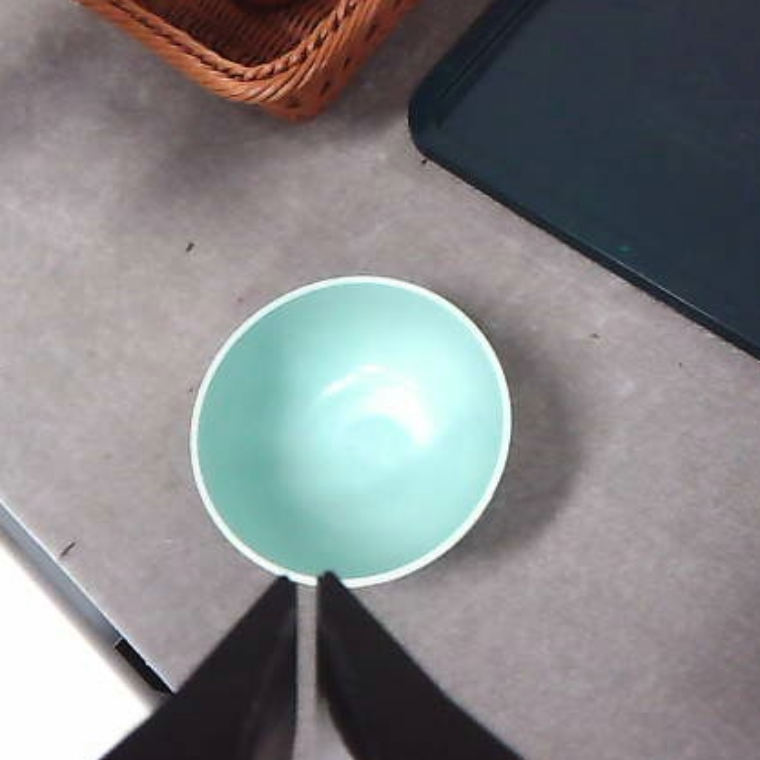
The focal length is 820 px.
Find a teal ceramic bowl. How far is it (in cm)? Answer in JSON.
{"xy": [350, 423], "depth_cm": 36.1}
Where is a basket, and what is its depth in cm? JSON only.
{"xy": [285, 61], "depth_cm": 35.5}
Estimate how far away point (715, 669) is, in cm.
29.4
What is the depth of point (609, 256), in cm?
34.6
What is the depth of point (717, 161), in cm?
35.3
